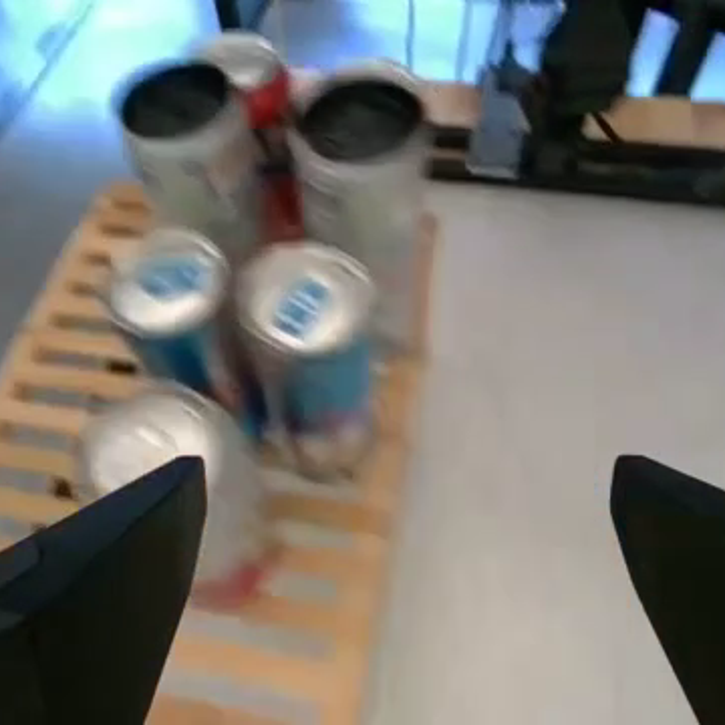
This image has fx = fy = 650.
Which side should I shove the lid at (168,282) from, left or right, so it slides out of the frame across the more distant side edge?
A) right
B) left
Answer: B
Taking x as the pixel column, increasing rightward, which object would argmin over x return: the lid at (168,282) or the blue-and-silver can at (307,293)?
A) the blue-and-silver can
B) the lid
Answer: B
